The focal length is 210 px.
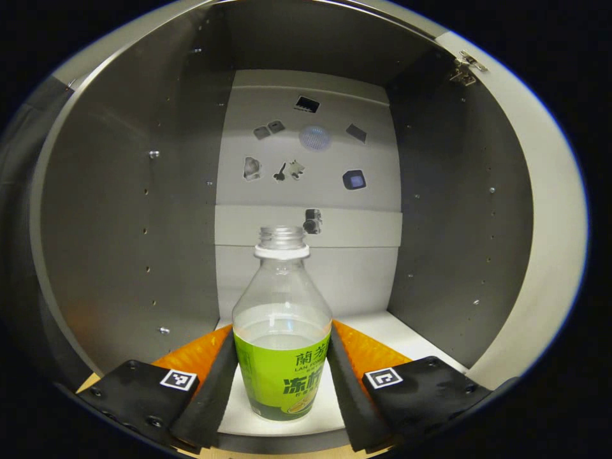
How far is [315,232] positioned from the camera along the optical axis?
13.42 inches

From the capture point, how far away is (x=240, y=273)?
333 mm

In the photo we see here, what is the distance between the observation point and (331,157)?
360 mm

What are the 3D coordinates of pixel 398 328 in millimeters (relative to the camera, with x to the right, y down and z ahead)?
(184, 212, 321)

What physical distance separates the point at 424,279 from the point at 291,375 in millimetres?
304

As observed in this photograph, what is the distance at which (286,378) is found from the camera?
3.66 inches

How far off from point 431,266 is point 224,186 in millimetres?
390

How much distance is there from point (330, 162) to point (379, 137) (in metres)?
0.144

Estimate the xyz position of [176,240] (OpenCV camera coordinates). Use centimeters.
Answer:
(-13.3, 1.3, 18.0)

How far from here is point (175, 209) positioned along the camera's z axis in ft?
0.574

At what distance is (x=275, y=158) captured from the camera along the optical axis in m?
0.344

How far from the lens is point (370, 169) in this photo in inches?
14.67

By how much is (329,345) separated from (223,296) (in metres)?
0.279

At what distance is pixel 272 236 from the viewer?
11.3cm

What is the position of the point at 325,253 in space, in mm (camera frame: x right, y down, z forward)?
(34, 46, 347)

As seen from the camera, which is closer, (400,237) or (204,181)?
(204,181)

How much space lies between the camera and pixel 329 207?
35.3 cm

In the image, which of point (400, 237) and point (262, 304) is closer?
point (262, 304)

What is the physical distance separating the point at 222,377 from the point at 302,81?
1.823ft

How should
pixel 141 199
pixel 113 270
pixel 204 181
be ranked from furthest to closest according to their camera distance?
pixel 204 181
pixel 141 199
pixel 113 270

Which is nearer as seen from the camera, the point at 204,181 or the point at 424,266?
the point at 204,181

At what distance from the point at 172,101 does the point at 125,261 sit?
16.9cm

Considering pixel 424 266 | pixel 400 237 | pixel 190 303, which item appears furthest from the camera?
pixel 400 237
